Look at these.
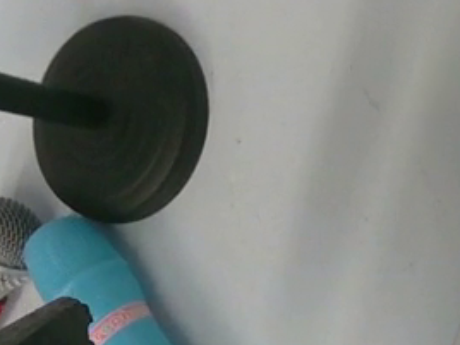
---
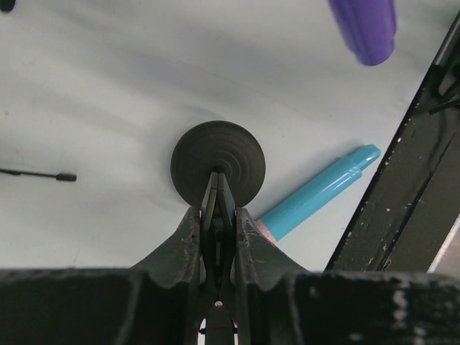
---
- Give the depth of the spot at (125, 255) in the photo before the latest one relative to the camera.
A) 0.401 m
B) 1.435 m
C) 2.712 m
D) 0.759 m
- A
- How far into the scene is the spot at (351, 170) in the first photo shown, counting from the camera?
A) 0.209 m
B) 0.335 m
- B
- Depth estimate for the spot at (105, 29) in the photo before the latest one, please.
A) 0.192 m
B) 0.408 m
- B
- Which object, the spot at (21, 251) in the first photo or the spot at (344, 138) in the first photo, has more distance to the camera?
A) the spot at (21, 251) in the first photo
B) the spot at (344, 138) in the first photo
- A
